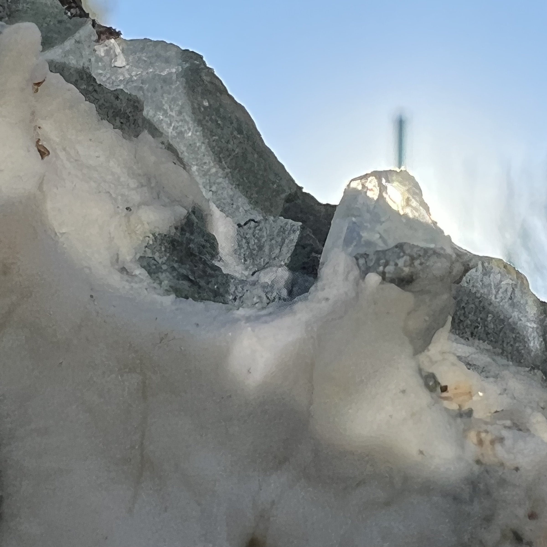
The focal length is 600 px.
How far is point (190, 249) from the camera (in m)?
0.172
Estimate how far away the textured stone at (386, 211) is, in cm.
17.2
